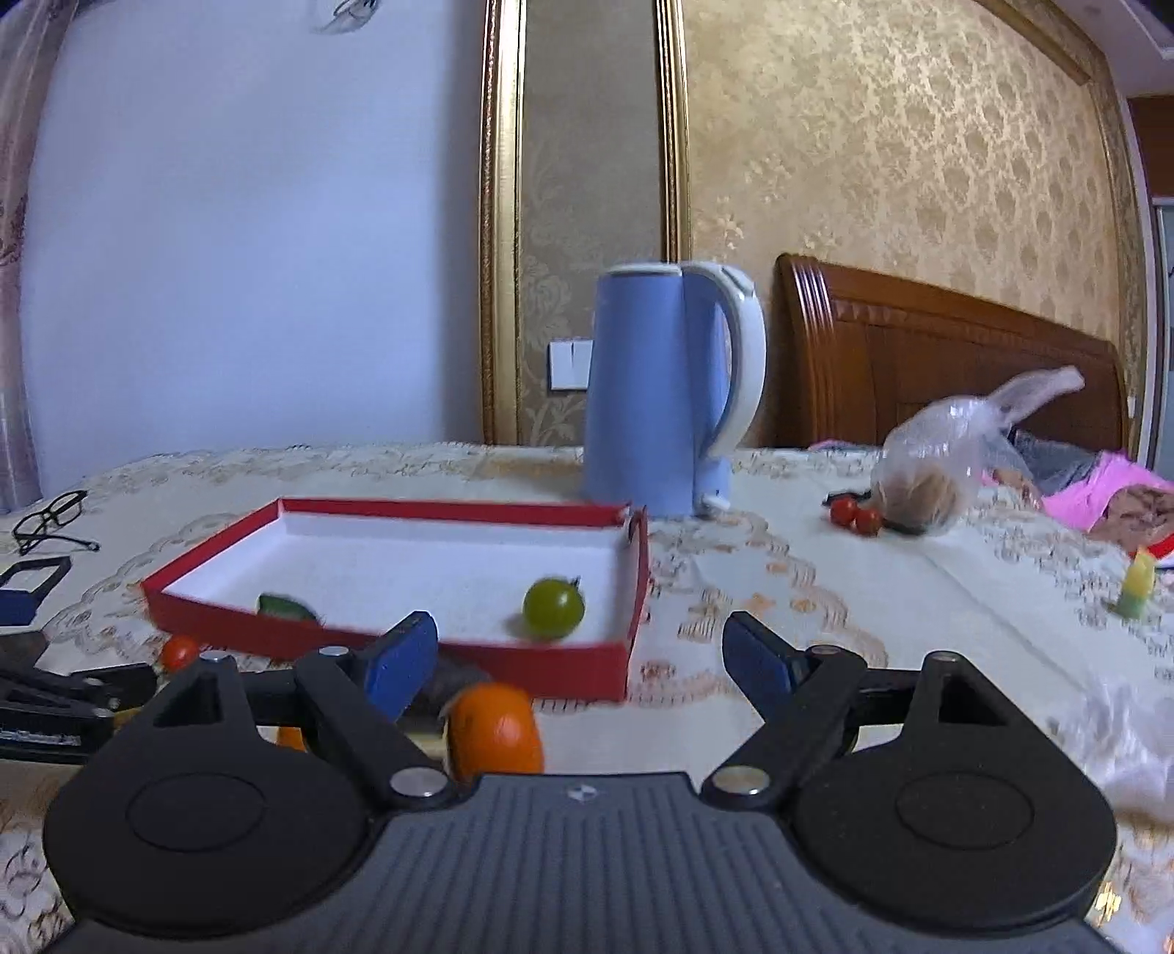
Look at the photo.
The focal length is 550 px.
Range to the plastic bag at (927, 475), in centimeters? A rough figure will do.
41 centimeters

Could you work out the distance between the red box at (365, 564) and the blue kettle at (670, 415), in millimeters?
285 millimeters

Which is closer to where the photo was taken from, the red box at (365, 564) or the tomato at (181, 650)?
The tomato

